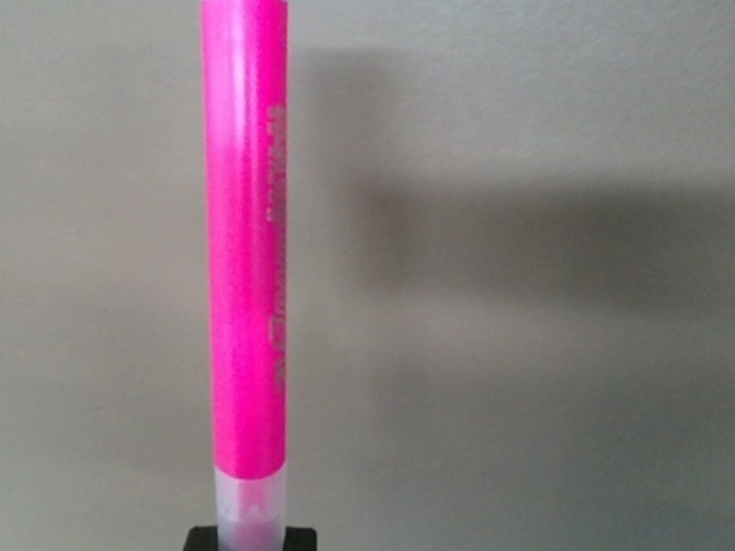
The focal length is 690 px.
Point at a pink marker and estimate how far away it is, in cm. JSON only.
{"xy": [242, 0], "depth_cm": 10.2}
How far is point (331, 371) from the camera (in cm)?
20.6
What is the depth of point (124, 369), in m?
0.23
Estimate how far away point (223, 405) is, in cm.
12.8
